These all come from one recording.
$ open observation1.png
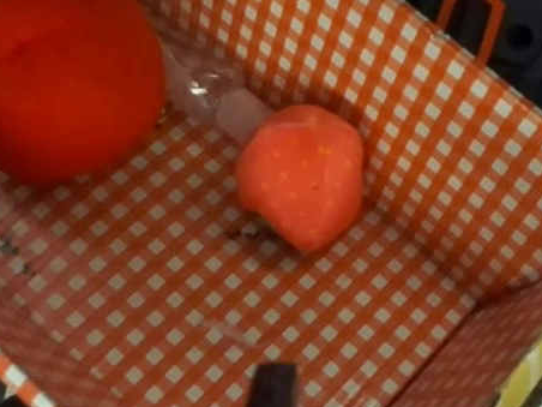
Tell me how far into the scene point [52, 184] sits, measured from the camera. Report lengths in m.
0.342 meters.
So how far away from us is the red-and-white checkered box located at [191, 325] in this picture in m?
0.344 meters.
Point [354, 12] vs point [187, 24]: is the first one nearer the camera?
Yes.
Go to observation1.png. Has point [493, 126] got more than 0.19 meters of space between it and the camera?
Yes.
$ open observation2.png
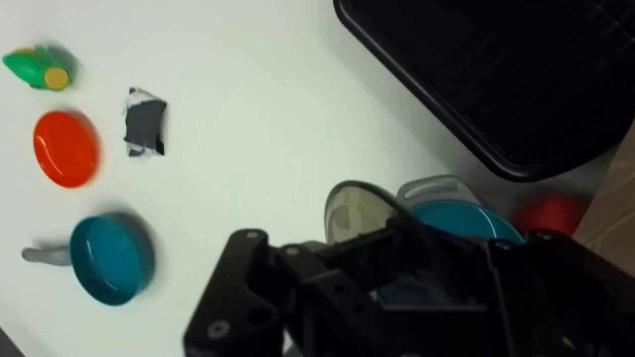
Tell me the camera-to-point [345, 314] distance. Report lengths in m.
0.086 meters.
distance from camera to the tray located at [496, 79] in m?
0.305 meters.
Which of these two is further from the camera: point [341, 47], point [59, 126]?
Point [59, 126].
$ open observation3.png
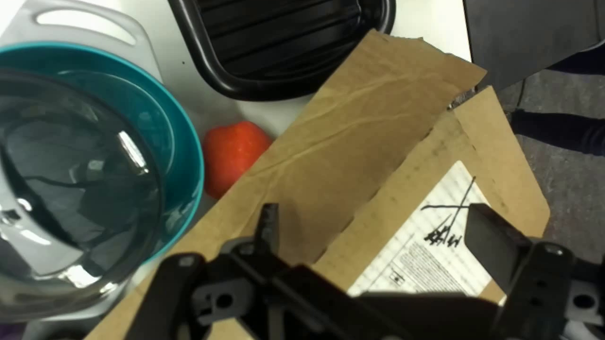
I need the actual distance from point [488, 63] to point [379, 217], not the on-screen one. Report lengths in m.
0.315 meters.
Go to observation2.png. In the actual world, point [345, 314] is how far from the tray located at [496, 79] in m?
0.286 meters.
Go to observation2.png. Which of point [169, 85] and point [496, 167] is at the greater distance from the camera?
Point [169, 85].
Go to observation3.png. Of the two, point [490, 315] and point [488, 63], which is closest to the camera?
Point [490, 315].
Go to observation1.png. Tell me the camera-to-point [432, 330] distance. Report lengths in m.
0.348 meters.
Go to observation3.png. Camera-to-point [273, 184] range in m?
0.185 meters.
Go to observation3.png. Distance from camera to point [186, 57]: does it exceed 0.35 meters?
No.
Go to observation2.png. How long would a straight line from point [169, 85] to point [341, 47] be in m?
0.199 meters.
